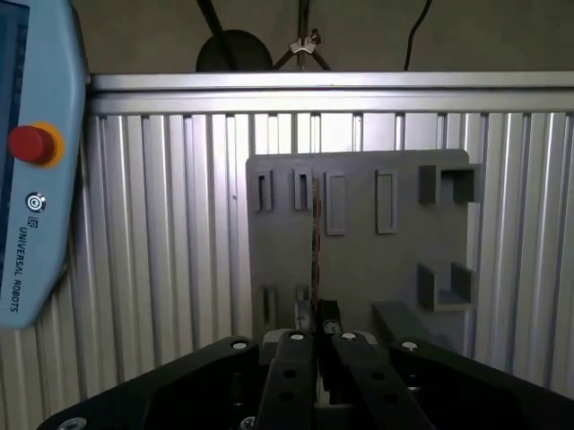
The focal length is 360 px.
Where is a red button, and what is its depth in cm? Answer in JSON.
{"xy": [30, 143], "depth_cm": 27.3}
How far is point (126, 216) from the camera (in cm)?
33.9
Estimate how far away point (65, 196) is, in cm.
30.0
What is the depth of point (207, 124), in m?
0.330
